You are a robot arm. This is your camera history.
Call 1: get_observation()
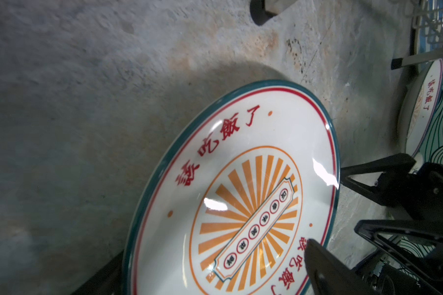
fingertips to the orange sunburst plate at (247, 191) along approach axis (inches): 1.6
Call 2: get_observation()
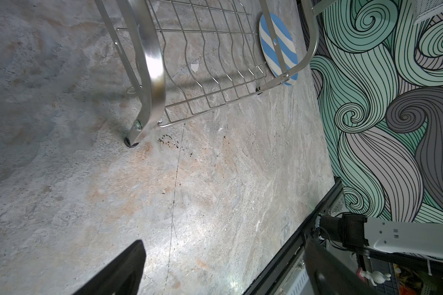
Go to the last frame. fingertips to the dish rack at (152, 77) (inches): 4.1
